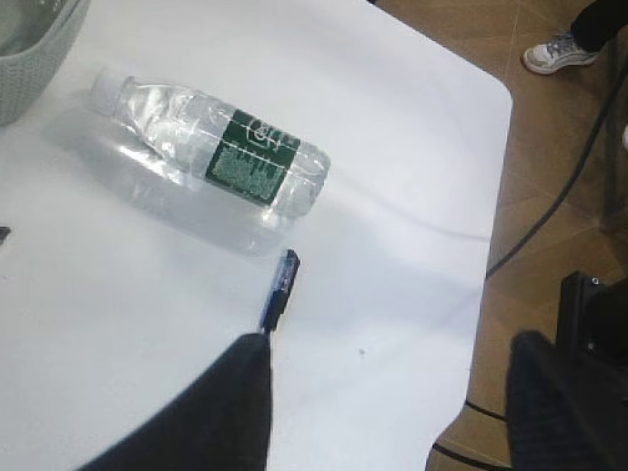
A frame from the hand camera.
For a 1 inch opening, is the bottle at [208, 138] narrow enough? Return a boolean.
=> False
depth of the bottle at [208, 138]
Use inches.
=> Somewhere near 17.7 inches.
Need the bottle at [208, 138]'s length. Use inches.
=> Around 6.9 inches long.
